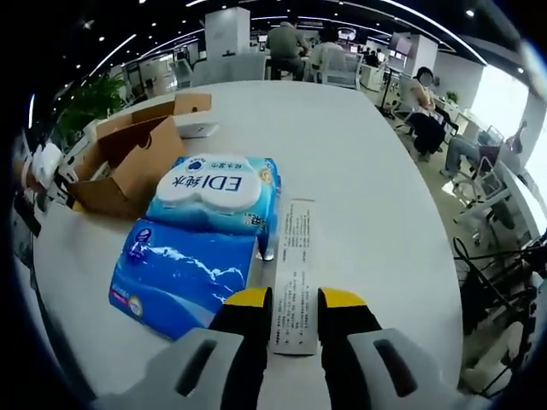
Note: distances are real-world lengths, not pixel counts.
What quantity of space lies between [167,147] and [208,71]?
879 millimetres

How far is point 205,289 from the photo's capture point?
10.9 cm

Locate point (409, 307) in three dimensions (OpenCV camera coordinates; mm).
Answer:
(145, 113, 148)

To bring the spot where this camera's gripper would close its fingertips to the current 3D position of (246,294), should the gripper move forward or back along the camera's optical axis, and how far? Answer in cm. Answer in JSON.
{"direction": "back", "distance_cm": 3.7}

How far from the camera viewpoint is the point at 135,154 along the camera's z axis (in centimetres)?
17.9

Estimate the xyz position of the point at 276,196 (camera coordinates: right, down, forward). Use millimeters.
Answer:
(-9, -16, 221)

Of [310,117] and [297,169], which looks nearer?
[297,169]

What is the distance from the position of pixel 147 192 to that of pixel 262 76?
2.785ft

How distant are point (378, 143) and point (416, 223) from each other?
0.22 metres

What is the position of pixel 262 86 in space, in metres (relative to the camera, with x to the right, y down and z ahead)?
(-0.092, -0.532, 0.649)

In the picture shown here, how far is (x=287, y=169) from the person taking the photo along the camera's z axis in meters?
0.28

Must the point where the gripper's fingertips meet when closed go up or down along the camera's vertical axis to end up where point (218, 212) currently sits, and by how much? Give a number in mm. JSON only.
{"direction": "up", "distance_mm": 53}

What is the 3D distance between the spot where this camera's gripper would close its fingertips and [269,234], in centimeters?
6.3

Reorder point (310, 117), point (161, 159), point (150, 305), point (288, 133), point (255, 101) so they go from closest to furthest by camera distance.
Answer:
point (150, 305), point (161, 159), point (288, 133), point (310, 117), point (255, 101)

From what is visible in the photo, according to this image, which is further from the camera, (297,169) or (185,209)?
(297,169)

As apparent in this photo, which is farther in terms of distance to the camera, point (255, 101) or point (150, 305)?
point (255, 101)

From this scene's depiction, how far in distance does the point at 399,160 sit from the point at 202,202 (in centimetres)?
38.4

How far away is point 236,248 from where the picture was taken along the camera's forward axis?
13.6 cm

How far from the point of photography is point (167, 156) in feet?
0.83

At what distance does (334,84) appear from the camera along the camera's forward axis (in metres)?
1.70

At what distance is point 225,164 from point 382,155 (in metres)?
0.32

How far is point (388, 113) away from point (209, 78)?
2979 mm

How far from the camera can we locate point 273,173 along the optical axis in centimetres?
20.7

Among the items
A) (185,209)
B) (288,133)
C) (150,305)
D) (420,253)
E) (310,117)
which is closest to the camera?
(150,305)

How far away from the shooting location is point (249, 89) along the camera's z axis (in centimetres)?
62.5

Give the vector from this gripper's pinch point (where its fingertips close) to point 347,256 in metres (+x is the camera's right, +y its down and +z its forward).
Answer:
(0.061, -0.001, 0.064)

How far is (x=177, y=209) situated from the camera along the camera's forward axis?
15.4 centimetres
